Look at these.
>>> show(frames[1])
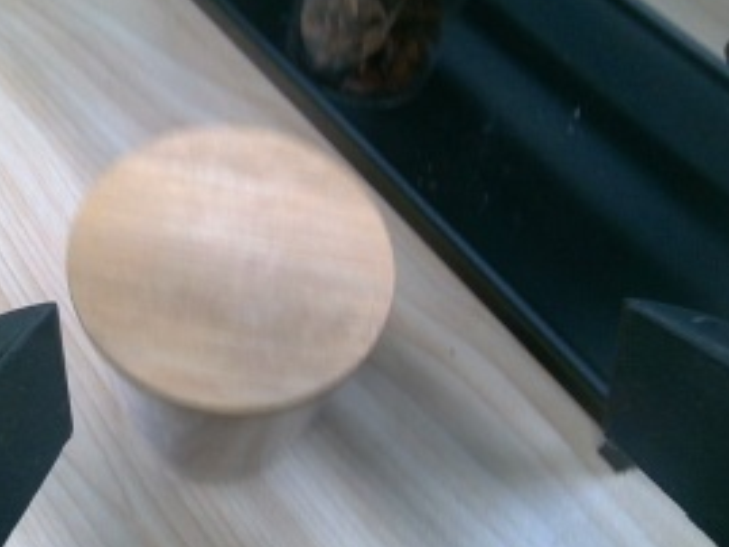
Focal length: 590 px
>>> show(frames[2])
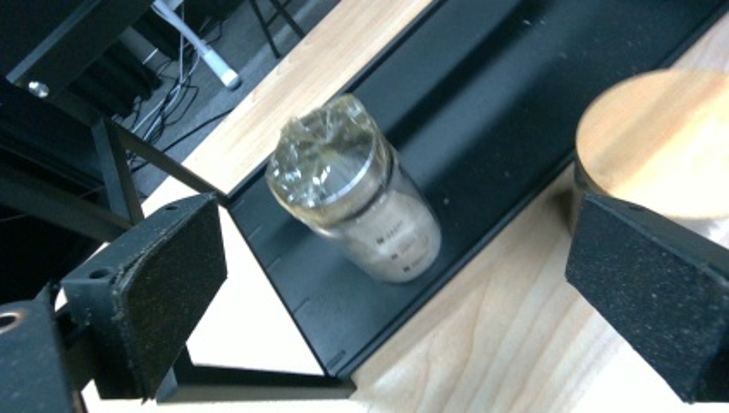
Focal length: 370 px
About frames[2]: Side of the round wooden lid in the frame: right.
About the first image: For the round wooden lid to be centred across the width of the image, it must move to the right.
